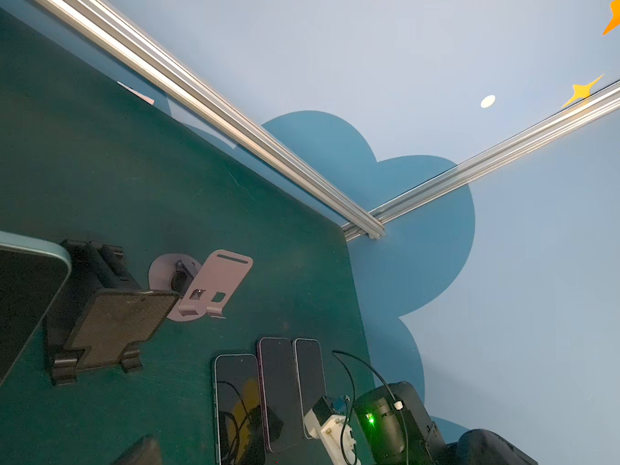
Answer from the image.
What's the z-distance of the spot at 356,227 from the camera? Maybe 845 millimeters.
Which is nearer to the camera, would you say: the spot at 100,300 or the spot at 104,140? Pretty sure it's the spot at 100,300.
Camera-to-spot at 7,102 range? About 315 millimeters from the camera.
